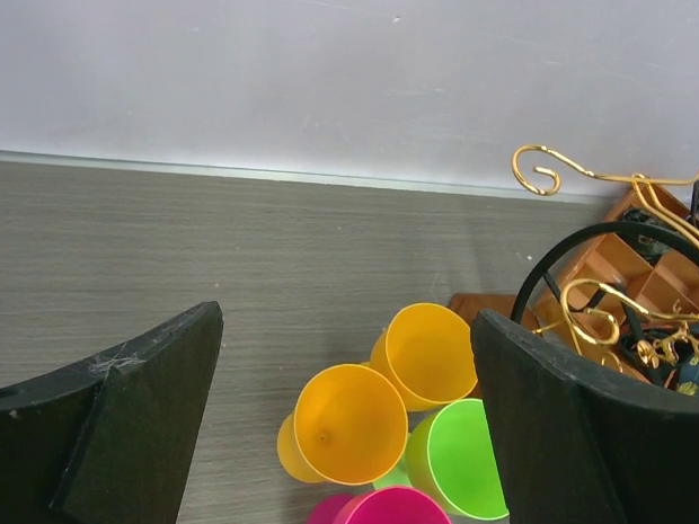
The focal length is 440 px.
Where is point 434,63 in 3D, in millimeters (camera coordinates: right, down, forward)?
(94, -220, 487)

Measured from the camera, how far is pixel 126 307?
0.471 meters

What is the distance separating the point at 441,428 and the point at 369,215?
330mm

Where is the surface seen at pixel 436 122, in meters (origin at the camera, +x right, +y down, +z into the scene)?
(0.113, -0.180, 0.568)

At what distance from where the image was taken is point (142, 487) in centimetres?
9.3

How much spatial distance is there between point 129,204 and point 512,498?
53.1 centimetres

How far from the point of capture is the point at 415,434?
34.5 cm

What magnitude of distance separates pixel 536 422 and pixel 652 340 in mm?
560

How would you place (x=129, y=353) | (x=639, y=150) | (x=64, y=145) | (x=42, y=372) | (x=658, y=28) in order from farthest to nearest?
(x=639, y=150)
(x=64, y=145)
(x=658, y=28)
(x=42, y=372)
(x=129, y=353)

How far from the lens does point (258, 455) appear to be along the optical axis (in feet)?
1.429

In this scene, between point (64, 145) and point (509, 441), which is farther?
point (64, 145)

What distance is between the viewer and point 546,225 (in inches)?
26.76

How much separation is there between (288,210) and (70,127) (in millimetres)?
269

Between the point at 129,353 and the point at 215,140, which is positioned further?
the point at 215,140

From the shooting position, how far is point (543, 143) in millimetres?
625

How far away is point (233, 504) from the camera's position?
1.350ft

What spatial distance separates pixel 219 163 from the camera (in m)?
0.589

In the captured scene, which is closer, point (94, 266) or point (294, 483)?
point (294, 483)

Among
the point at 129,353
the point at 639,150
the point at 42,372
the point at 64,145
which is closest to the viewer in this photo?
the point at 129,353

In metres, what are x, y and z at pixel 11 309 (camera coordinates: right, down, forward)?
(-0.341, 0.048, 0.442)

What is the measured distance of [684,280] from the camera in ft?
2.239

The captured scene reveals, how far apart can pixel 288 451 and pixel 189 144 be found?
39.5 cm

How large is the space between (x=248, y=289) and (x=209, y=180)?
0.160 meters
